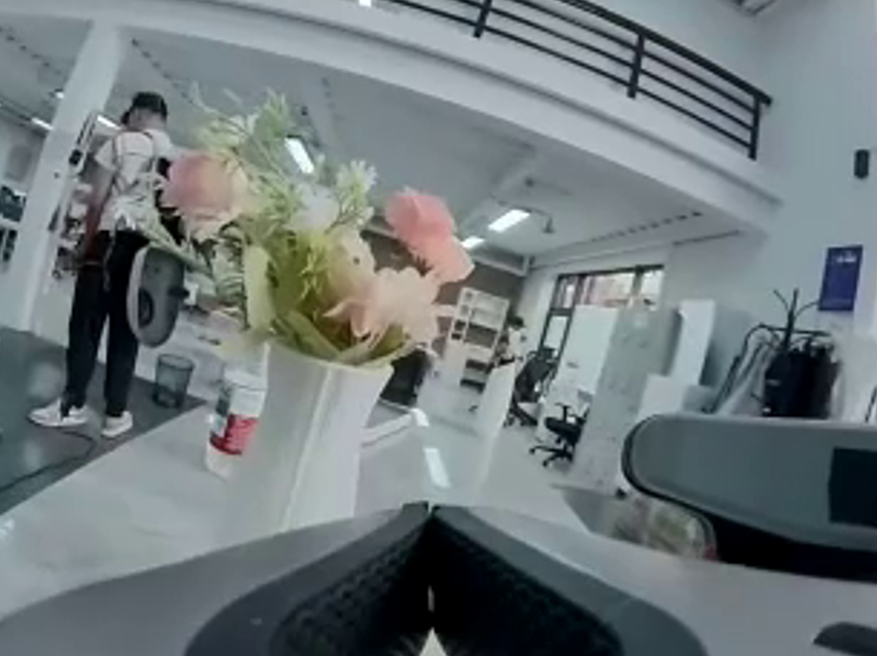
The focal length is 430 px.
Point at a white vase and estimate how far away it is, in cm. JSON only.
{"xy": [297, 476], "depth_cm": 23.7}
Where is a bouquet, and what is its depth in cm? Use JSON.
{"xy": [280, 243], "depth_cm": 20.6}
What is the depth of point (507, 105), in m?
2.84
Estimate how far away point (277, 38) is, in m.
2.68
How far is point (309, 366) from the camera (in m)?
0.24
